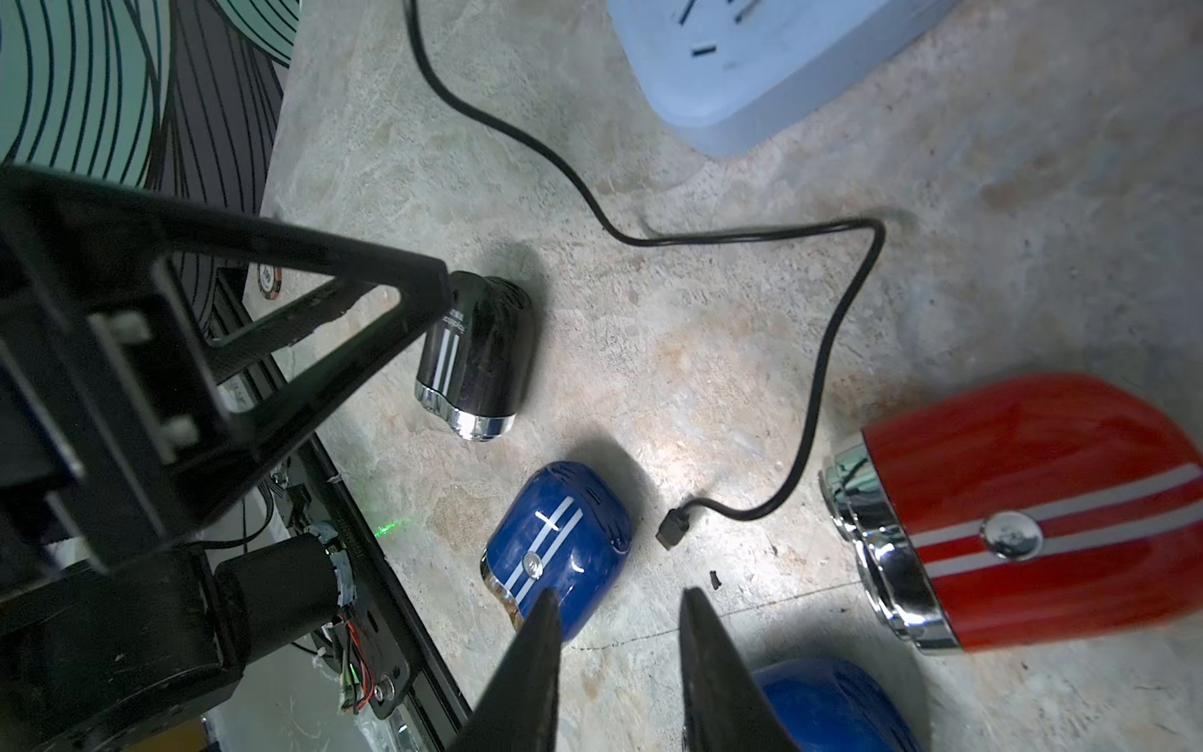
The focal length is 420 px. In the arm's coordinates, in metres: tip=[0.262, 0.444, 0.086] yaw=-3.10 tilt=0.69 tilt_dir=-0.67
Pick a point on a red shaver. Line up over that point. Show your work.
Red shaver: pixel (1041, 515)
Going straight down, the gripper lands at: (718, 511)
Error right in the picture ≈ 0.080 m
Error up in the picture ≈ 0.023 m
Picture right, in the arm's axes = (cos(yaw), sin(yaw)) = (cos(-3.10), sin(-3.10)) = (-0.999, -0.042)
Picture up, in the arm's axes = (-sin(yaw), cos(yaw)) = (0.042, -0.999)
Move = error right · picture right + error up · picture up = 0.080 · (-0.999, -0.042) + 0.023 · (0.042, -0.999) = (-0.079, -0.026) m
Goal = tip + move = (0.262, 0.444) + (-0.079, -0.026) = (0.183, 0.418) m
Length of the move = √((-0.079)² + (-0.026)²) = 0.083 m
Lined up before the move (within 0.02 m)? 0.083 ≥ 0.02, so no
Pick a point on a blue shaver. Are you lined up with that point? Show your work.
Blue shaver: pixel (559, 546)
Going straight down, the gripper lands at: (718, 511)
Error right in the picture ≈ -0.056 m
Error up in the picture ≈ -0.017 m
Picture right, in the arm's axes = (cos(yaw), sin(yaw)) = (cos(-3.10), sin(-3.10)) = (-0.999, -0.042)
Picture up, in the arm's axes = (-sin(yaw), cos(yaw)) = (0.042, -0.999)
Move = error right · picture right + error up · picture up = -0.056 · (-0.999, -0.042) + (-0.017) · (0.042, -0.999) = (0.055, 0.019) m
Goal = tip + move = (0.262, 0.444) + (0.055, 0.019) = (0.317, 0.463) m
Length of the move = √(0.055² + 0.019²) = 0.058 m
Lined up (within 0.02 m)? 0.058 ≥ 0.02, so no
